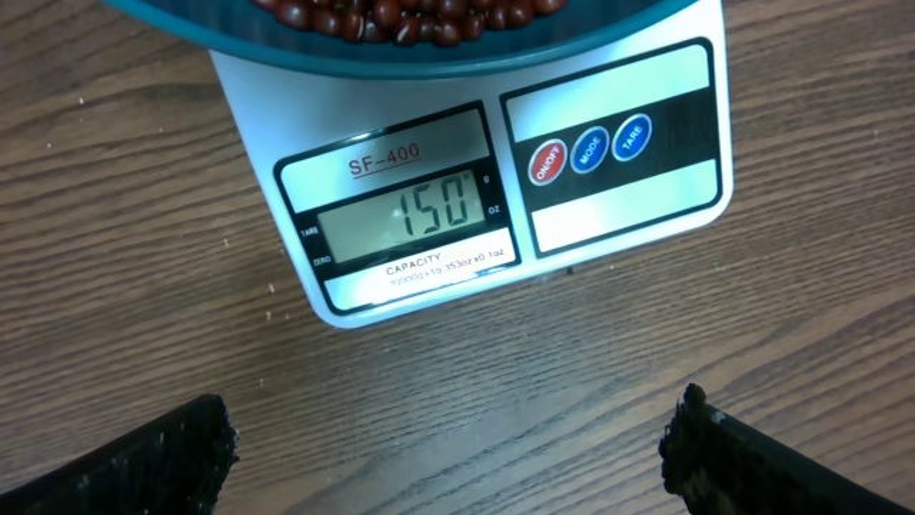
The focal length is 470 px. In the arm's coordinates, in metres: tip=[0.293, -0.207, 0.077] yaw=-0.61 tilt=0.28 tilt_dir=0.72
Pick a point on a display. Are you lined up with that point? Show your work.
Display: pixel (431, 208)
Where the gripper would land: (442, 304)
Offset right in the picture ≈ -0.005 m
Offset up in the picture ≈ 0.038 m
Picture right, in the arm's axes = (cos(yaw), sin(yaw)) = (cos(-0.61), sin(-0.61)) = (0.820, -0.573)
Picture up, in the arm's axes = (-sin(yaw), cos(yaw)) = (0.573, 0.820)
Move = offset right × picture right + offset up × picture up = -0.005 × (0.820, -0.573) + 0.038 × (0.573, 0.820) = (0.018, 0.034) m
Goal = tip + move = (0.293, -0.207) + (0.018, 0.034) = (0.311, -0.173) m
Length of the move = √(0.018² + 0.034²) = 0.038 m
Lined up (within 0.02 m)? 0.038 ≥ 0.02, so no
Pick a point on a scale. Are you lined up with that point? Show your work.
Scale: pixel (452, 185)
Where the gripper would land: (442, 304)
Offset right in the picture ≈ 0.002 m
Offset up in the picture ≈ 0.046 m
Picture right, in the arm's axes = (cos(yaw), sin(yaw)) = (cos(-0.61), sin(-0.61)) = (0.820, -0.573)
Picture up, in the arm's axes = (-sin(yaw), cos(yaw)) = (0.573, 0.820)
Move = offset right × picture right + offset up × picture up = 0.002 × (0.820, -0.573) + 0.046 × (0.573, 0.820) = (0.028, 0.037) m
Goal = tip + move = (0.293, -0.207) + (0.028, 0.037) = (0.321, -0.170) m
Length of the move = √(0.028² + 0.037²) = 0.046 m
Lined up (within 0.02 m)? 0.046 ≥ 0.02, so no
